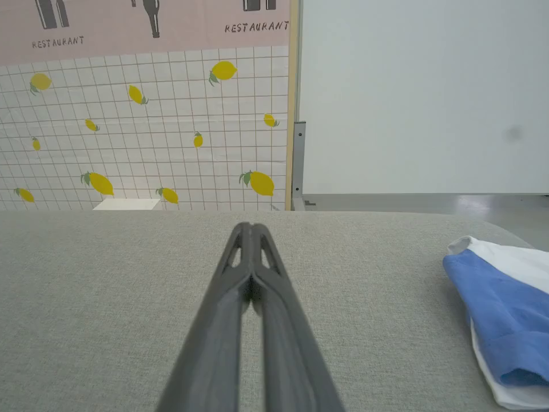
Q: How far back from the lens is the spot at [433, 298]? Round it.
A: The camera is 29 cm from the spot at [433, 298].
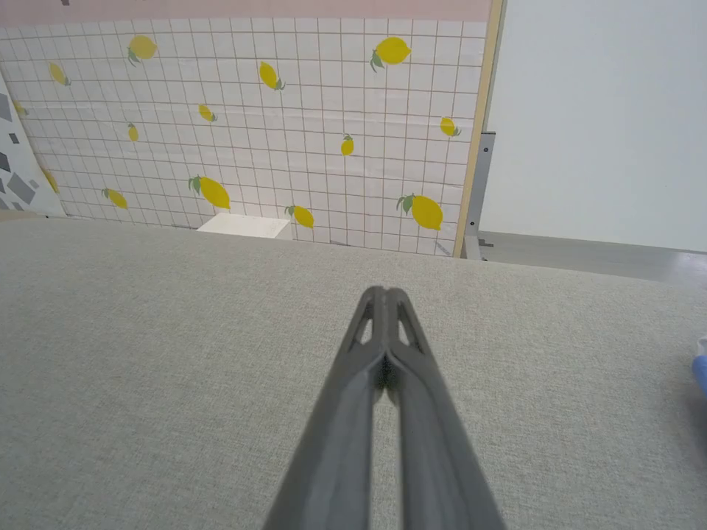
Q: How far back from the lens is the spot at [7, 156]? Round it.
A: The camera is 115 cm from the spot at [7, 156].
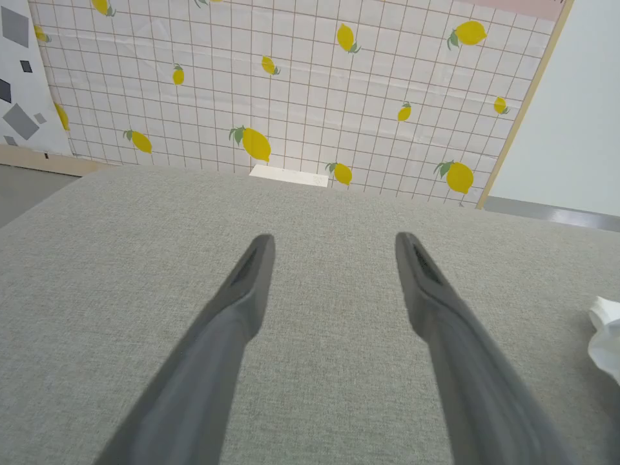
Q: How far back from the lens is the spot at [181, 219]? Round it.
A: The camera is 33 cm from the spot at [181, 219].
